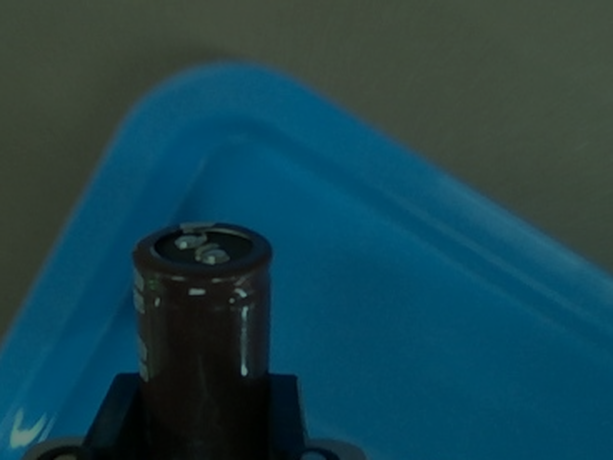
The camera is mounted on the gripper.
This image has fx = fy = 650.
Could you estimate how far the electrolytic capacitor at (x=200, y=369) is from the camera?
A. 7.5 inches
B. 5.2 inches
B.
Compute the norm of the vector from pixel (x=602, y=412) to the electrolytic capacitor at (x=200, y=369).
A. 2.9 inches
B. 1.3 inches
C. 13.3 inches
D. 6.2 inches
D.
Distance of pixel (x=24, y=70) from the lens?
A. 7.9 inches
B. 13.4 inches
A.
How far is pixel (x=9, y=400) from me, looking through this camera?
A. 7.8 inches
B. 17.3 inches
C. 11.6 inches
A.
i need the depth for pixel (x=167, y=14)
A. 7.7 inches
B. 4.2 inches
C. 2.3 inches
A.
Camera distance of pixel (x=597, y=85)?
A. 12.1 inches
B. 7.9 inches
B.
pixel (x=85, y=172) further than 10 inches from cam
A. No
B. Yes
A.
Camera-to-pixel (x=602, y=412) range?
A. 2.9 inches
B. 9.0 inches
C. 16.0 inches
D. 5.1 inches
B.
